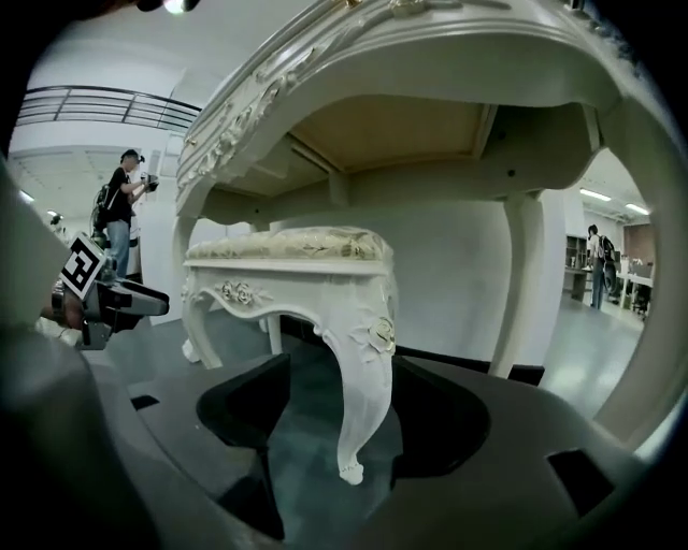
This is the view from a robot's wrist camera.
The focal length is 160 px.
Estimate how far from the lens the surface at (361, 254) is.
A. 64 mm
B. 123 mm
B. 123 mm
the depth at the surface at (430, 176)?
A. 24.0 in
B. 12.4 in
B. 12.4 in
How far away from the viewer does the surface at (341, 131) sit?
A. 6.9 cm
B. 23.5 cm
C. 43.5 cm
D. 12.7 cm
B. 23.5 cm
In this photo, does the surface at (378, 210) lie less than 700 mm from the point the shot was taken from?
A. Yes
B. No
A. Yes
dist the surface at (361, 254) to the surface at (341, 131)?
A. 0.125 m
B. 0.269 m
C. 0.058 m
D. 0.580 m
B. 0.269 m
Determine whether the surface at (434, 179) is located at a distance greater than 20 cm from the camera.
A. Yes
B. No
A. Yes
